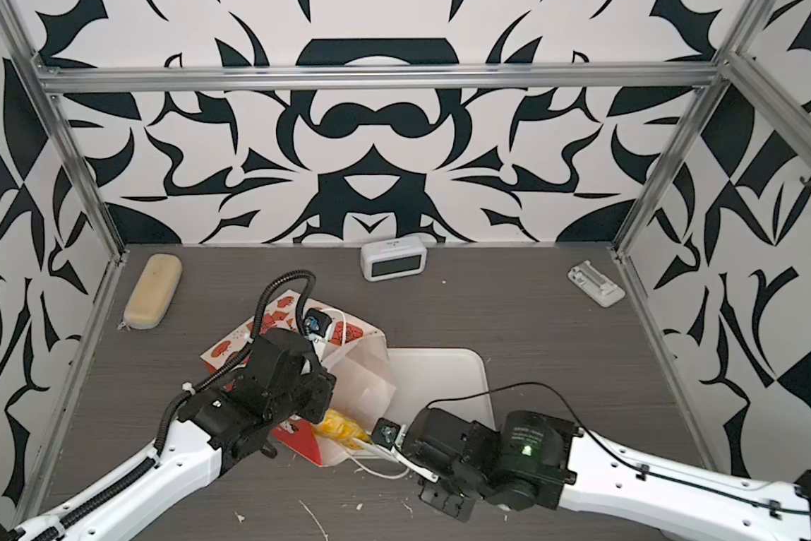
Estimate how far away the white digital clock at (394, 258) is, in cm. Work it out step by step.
True size ≈ 15.3 cm
Edge pixels: (359, 263), (429, 253)
Size in the image = sqrt((429 - 359)^2 + (263 - 253)^2) = 71 px
Focal length ≈ 540 px
Depth = focal length * true size / size in the image = 540 * 15.3 / 71 = 116.4 cm
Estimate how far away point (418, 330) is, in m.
1.087
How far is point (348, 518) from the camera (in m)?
0.850
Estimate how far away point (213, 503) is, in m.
0.868
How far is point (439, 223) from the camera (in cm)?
124.1
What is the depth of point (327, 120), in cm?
103.8
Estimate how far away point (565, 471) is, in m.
0.472
